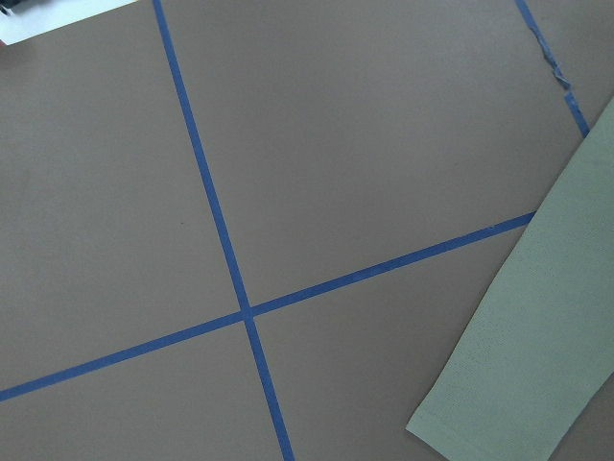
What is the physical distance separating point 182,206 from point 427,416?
0.325 m

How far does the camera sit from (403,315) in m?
0.444

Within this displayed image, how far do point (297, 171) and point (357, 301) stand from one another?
0.151 metres

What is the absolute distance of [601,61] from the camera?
1.602ft

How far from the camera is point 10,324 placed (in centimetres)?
46.4

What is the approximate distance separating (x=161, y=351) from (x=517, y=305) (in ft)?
1.171

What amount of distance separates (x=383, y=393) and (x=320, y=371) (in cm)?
6.3

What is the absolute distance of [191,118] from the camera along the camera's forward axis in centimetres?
50.1

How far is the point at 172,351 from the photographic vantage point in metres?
0.449

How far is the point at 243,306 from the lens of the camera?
1.491 ft

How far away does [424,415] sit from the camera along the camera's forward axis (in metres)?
0.423

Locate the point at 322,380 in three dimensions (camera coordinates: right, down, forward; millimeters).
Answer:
(15, 144, 436)

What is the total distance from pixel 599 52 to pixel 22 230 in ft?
2.175

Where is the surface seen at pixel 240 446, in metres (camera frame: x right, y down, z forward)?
(-0.064, 0.204, 0.427)

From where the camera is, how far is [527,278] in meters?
0.444

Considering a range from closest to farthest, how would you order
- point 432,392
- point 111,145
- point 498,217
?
1. point 432,392
2. point 498,217
3. point 111,145

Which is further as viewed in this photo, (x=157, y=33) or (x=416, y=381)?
(x=157, y=33)

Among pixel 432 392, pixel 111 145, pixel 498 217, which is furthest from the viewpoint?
pixel 111 145

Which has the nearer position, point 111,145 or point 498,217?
point 498,217

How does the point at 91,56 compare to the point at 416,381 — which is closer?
the point at 416,381

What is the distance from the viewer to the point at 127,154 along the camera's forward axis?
49.6 centimetres

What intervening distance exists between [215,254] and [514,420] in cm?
33.2

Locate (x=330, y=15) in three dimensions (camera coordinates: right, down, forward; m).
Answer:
(0.027, -0.253, 0.519)
